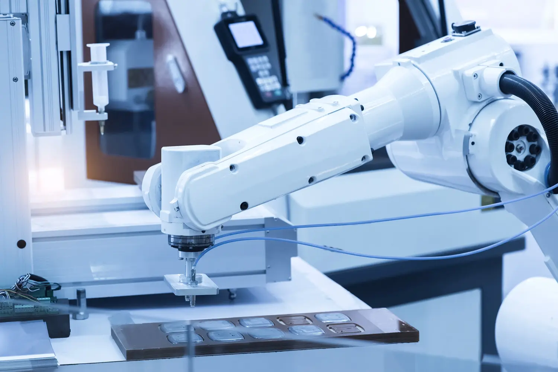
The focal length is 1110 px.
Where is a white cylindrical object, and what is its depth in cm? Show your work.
Location: (495, 144)
Endpoints: (499, 191), (504, 99)
Span in the image = sqrt((504 - 499)**2 + (191 - 99)**2) = 92 px
Actual span ~ 14.0 cm
Depth = focal length * actual span / span in the image = 1110 * 14.0 / 92 = 168.9 cm
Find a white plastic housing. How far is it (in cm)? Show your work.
Location: (292, 150)
Endpoints: (151, 208), (435, 94)
Span in the image = sqrt((435 - 151)**2 + (208 - 94)**2) = 306 px
Actual span ~ 42.5 cm
Depth = focal length * actual span / span in the image = 1110 * 42.5 / 306 = 154.2 cm
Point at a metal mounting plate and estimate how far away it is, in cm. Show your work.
Location: (191, 289)
Endpoints: (164, 281), (218, 289)
Span in the image = sqrt((218 - 164)**2 + (289 - 281)**2) = 55 px
Actual span ~ 7.4 cm
Depth = focal length * actual span / span in the image = 1110 * 7.4 / 55 = 149.3 cm
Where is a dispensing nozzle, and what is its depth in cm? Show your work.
Location: (99, 80)
Endpoints: (98, 44), (101, 134)
Span in the image = sqrt((101 - 98)**2 + (134 - 44)**2) = 90 px
Actual span ~ 15.6 cm
Depth = focal length * actual span / span in the image = 1110 * 15.6 / 90 = 192.4 cm
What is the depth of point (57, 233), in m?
1.86
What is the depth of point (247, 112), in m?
2.48
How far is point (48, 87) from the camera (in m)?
1.83
